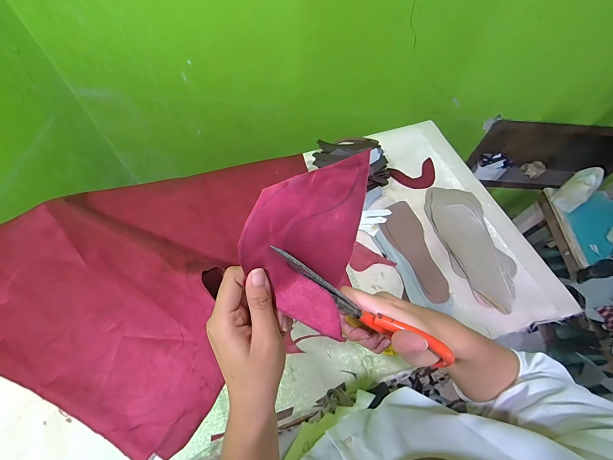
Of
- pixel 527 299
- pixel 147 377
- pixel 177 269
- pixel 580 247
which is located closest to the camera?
pixel 177 269

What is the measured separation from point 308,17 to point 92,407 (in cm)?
110.4

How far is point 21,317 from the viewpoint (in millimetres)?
590

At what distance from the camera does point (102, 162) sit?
51.52 inches

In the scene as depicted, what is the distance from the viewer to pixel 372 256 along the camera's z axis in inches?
27.23

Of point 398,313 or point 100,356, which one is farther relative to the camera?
point 100,356

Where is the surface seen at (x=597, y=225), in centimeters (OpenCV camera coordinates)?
(85.1, -1.2, 87.5)

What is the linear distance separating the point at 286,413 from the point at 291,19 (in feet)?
3.414

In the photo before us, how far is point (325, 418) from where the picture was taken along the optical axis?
421 millimetres

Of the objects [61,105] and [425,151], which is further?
[61,105]

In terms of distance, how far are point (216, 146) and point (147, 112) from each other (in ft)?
0.982

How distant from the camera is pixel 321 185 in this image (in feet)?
0.745

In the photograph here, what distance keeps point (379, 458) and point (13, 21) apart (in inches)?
54.00

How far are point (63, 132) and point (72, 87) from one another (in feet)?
0.559

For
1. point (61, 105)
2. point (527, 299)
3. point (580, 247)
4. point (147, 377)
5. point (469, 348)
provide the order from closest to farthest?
1. point (469, 348)
2. point (147, 377)
3. point (527, 299)
4. point (580, 247)
5. point (61, 105)

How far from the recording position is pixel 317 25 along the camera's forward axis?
0.942 meters

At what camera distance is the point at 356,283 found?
670 mm

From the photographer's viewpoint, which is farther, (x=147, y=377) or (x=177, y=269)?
(x=147, y=377)

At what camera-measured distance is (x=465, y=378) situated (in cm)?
34.8

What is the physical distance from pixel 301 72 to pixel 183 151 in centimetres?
67.4

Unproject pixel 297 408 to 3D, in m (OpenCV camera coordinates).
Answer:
(-0.017, 0.321, 0.538)

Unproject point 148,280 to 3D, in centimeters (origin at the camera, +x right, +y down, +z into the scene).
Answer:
(-31.9, 10.3, 60.4)

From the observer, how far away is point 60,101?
3.499ft
